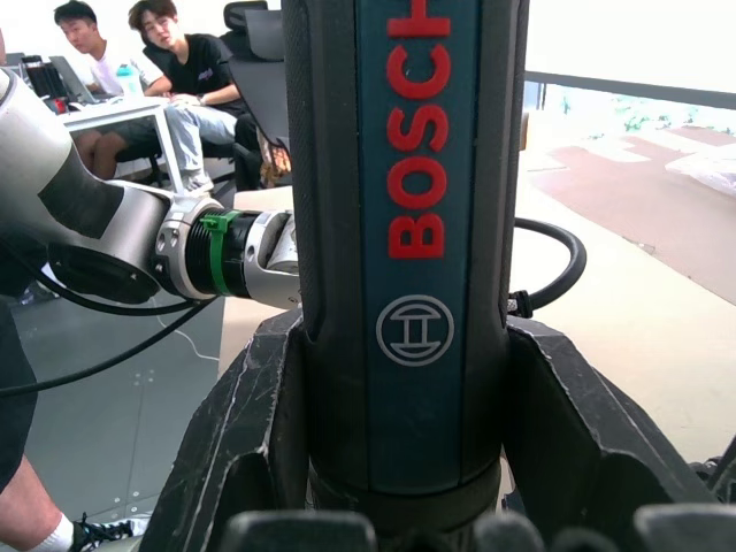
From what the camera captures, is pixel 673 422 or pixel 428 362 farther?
pixel 673 422

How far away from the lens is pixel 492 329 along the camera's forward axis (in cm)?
6.9

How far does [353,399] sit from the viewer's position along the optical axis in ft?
0.233

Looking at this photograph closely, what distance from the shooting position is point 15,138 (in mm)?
221

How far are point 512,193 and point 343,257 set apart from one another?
2.6 centimetres

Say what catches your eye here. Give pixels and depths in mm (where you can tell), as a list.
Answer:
- red label (418, 127): 59 mm
- table (113, 113)

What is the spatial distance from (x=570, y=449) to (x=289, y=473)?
0.128 ft

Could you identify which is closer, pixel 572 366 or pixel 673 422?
pixel 572 366

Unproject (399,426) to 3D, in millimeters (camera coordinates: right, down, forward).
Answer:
(5, 25, 71)

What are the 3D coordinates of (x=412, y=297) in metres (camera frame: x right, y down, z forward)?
(0.006, 0.004, 0.064)

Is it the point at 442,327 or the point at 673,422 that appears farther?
the point at 673,422

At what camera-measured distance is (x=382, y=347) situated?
6.7 centimetres

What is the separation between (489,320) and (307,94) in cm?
4.2

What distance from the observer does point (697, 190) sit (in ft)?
1.852

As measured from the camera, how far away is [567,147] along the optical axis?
766 mm

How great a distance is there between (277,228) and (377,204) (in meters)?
0.223

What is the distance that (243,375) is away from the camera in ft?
0.213

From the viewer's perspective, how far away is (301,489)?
7.1 centimetres
